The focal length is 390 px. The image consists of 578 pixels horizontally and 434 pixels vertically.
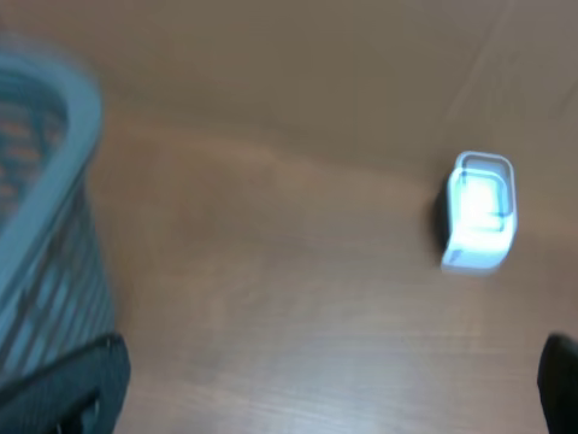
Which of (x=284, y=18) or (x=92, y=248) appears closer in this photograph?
(x=92, y=248)

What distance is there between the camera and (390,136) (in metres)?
0.61

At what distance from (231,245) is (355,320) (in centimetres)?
18.5

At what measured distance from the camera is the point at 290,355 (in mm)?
444

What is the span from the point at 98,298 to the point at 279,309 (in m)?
0.20

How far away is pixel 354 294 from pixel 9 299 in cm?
37.9

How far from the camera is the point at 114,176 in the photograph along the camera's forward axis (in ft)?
1.86

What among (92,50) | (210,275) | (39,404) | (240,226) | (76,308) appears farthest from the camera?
(92,50)

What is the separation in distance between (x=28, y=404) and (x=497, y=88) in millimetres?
582

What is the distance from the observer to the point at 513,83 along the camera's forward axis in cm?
49.3

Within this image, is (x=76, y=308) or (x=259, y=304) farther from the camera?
(x=259, y=304)

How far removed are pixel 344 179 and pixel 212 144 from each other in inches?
8.42

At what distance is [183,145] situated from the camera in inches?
24.28

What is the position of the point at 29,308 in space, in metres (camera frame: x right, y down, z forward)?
(-0.154, 0.054, 0.248)

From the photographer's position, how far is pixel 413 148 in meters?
0.62

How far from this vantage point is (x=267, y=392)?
1.374ft

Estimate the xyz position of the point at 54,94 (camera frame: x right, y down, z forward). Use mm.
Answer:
(-141, -74, 251)

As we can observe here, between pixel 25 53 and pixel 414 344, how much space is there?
456 mm

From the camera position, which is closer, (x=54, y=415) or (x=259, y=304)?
(x=54, y=415)

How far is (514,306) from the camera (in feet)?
1.67

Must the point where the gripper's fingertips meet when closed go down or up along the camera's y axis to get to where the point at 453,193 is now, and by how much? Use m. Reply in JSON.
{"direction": "up", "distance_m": 0.066}

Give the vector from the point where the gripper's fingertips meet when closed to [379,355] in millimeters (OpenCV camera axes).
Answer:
(99, 129, 358)

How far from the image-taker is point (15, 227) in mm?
195

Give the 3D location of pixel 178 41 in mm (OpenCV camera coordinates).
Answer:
(-153, -246, 566)

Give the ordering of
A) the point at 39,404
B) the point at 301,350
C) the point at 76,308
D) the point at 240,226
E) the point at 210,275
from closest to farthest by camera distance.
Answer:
the point at 39,404 → the point at 76,308 → the point at 301,350 → the point at 210,275 → the point at 240,226

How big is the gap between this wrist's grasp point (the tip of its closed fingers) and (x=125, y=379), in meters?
0.05

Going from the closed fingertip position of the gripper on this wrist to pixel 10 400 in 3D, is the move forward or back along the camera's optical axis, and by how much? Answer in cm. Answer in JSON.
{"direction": "back", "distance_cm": 2.7}
